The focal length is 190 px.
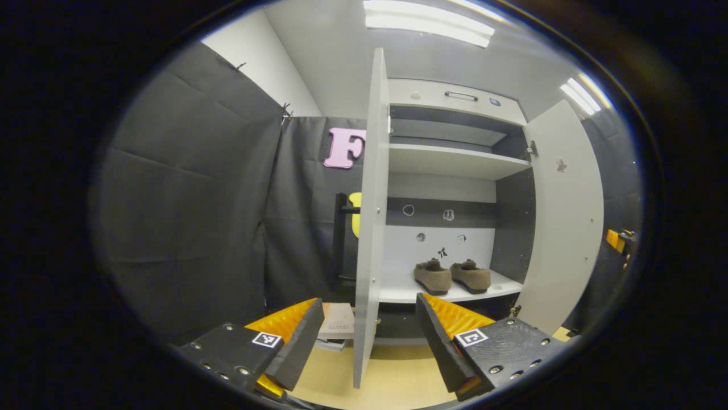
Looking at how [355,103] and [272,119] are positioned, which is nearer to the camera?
[272,119]

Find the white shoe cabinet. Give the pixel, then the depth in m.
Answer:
(455, 162), 0.528 m

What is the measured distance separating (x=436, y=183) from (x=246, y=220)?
1.06 m

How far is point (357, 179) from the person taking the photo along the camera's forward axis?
3.750 feet

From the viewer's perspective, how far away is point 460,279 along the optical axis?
500mm

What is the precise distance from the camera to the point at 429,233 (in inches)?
26.90

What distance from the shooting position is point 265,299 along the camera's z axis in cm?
101.9

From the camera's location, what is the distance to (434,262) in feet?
1.83

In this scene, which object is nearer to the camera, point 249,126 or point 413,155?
point 413,155

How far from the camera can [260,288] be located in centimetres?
96.3

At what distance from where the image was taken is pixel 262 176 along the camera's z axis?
1.05 metres

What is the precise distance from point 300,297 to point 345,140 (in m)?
1.27

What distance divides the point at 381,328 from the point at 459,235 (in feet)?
1.69

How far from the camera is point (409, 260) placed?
2.247 ft

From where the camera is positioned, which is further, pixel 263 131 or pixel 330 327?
pixel 263 131

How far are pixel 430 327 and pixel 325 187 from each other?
3.607ft

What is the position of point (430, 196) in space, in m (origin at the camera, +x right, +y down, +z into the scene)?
(0.263, -0.058, 0.693)

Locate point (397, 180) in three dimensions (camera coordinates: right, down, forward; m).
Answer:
(0.132, -0.131, 0.715)
